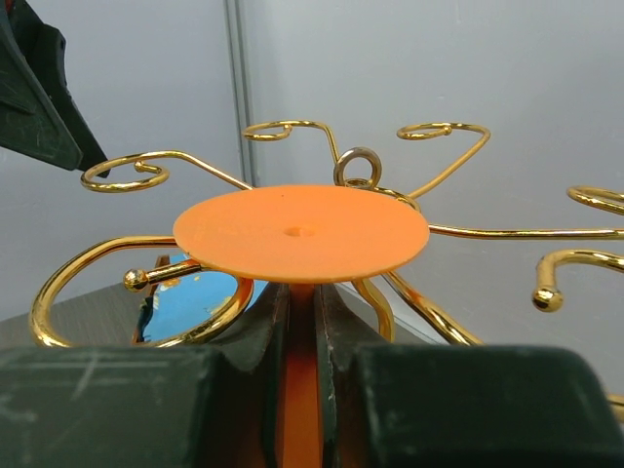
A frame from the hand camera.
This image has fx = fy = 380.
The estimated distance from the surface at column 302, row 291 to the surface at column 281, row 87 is six hundred sixty-eight millimetres.
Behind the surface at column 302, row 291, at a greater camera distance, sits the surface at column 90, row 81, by five hundred thirty-five millimetres.
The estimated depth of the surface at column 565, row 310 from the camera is four hundred twelve millimetres.
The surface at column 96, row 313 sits six hundred forty-eight millimetres from the camera.
